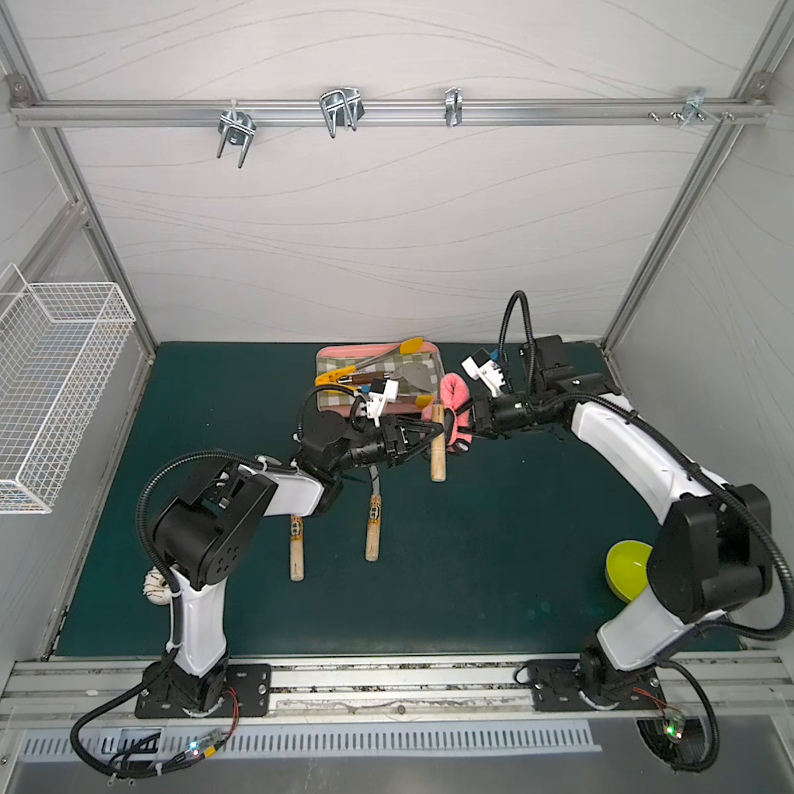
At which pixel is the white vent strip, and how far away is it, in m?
(584, 737), 0.717 m
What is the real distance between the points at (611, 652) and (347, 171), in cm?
89.6
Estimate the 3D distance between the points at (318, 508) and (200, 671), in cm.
25.4
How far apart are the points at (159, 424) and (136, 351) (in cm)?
25.3
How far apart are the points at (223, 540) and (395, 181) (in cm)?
74.4
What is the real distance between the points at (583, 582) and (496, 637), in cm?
18.8
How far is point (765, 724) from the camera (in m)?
0.737
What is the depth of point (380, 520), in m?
0.921
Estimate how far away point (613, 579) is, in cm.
81.7
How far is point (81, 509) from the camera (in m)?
0.960
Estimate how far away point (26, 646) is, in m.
0.797
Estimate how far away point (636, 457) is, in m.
0.538
